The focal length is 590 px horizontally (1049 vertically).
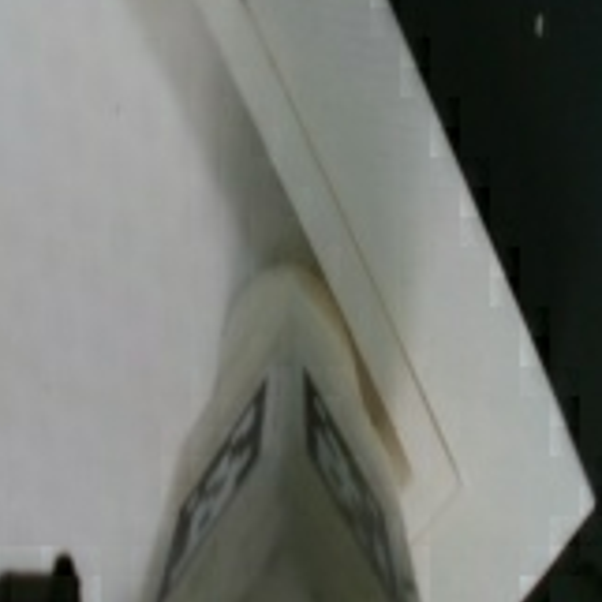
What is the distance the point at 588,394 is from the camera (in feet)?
0.48

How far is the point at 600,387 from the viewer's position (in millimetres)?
147

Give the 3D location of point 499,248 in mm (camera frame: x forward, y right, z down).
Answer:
(142, 47, -7)

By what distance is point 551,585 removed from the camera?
0.507 ft

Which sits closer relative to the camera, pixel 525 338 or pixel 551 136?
pixel 525 338

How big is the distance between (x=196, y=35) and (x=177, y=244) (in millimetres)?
28

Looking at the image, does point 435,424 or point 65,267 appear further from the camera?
point 65,267

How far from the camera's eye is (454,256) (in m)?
0.11

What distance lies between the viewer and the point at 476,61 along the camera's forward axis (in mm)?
136

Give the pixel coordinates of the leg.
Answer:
(282, 506)

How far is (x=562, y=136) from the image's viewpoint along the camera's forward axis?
0.14 meters

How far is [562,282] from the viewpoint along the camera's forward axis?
143mm

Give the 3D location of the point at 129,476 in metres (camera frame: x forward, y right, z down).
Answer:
(0.136, -0.040, 0.023)

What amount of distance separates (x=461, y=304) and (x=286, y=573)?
2.62 inches

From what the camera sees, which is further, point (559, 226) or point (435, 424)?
point (559, 226)

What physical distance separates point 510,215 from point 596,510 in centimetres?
4.9

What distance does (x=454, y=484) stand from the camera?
0.12 metres
